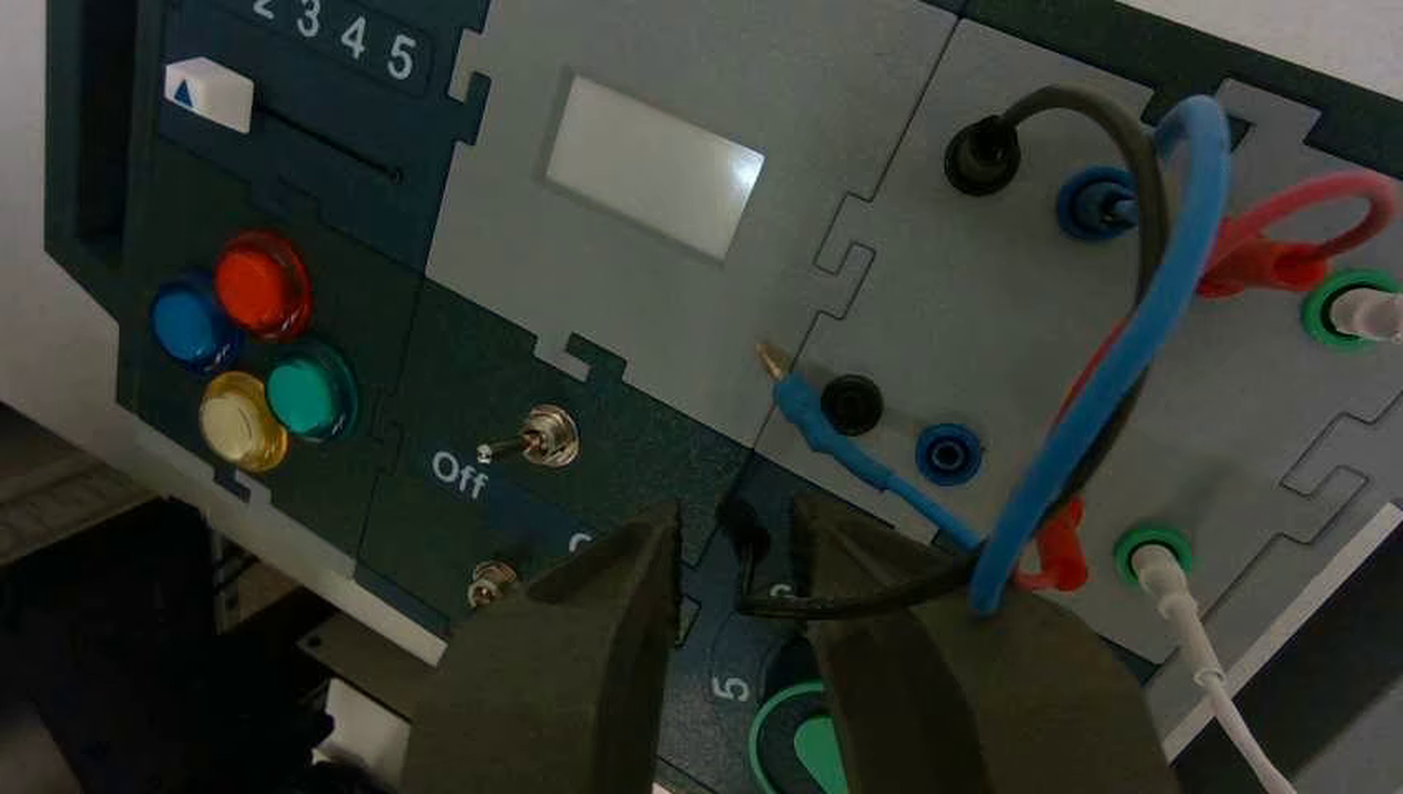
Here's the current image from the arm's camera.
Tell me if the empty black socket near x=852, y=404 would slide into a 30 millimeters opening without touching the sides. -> Yep
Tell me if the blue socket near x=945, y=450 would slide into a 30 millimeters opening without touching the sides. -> Yep
